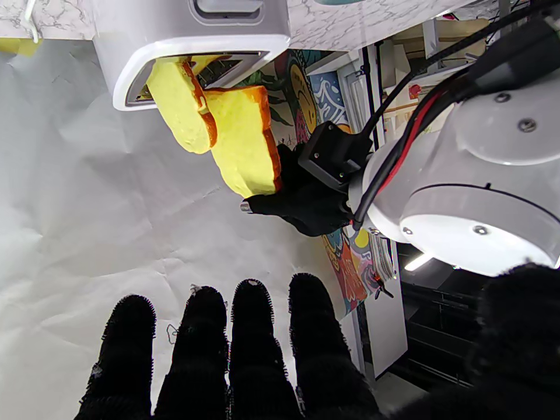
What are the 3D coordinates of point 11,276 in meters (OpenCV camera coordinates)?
(-0.618, 0.154, 0.679)

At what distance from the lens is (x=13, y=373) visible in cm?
65.3

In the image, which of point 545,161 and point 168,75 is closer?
point 545,161

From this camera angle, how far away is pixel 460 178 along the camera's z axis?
0.168 meters

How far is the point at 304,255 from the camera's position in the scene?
1154mm

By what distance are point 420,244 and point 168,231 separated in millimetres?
789

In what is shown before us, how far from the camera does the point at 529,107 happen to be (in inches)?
6.21

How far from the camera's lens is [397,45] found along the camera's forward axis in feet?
8.522

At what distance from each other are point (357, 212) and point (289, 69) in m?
1.161

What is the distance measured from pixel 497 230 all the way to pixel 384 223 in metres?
0.088

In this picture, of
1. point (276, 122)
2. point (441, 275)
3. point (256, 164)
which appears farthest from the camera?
point (441, 275)

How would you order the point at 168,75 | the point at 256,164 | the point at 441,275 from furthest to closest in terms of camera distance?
the point at 441,275 → the point at 256,164 → the point at 168,75

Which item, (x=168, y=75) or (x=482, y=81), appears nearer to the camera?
(x=482, y=81)

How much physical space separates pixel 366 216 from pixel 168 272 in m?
0.732

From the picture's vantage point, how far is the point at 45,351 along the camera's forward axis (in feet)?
2.274

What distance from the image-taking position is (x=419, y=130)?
7.72 inches

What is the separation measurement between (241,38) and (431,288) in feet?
13.087

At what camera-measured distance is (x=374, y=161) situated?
24.6 centimetres

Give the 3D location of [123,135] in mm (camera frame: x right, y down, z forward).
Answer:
(-445, -211, 874)

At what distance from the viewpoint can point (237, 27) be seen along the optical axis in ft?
0.727

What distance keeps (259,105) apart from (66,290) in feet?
2.425

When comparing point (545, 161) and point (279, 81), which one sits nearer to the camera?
point (545, 161)

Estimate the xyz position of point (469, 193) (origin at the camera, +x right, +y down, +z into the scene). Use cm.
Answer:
(9.2, -0.8, 16.2)
